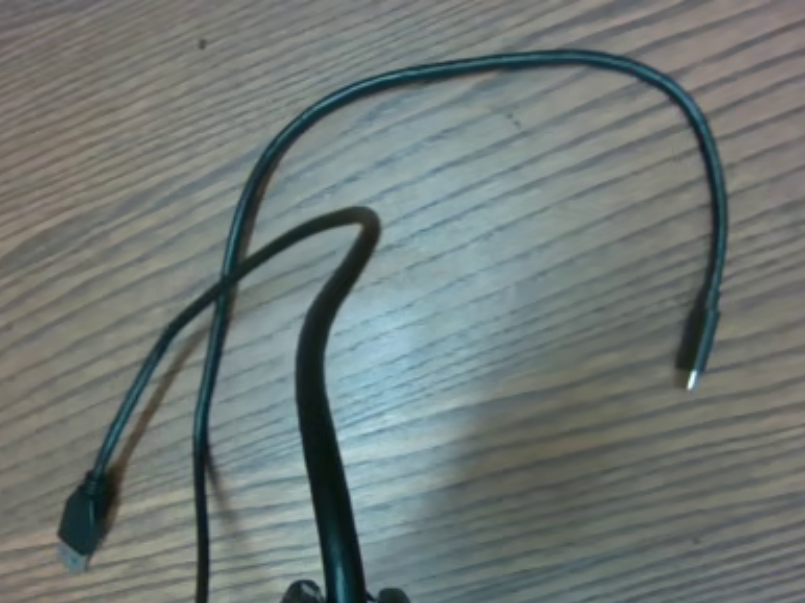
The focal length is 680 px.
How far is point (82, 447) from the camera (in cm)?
28.4
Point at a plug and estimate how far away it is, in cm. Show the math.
Pixel: (84, 524)
Edge pixels: (72, 570), (98, 473)
Size in pixels = sqrt((98 - 72)^2 + (570 - 473)^2) = 100 px
Real size: about 4.4 cm
Distance = focal length * real size / size in pixels = 680 * 4.4 / 100 = 29.9 cm
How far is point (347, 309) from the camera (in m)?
0.26
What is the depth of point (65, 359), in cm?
28.3
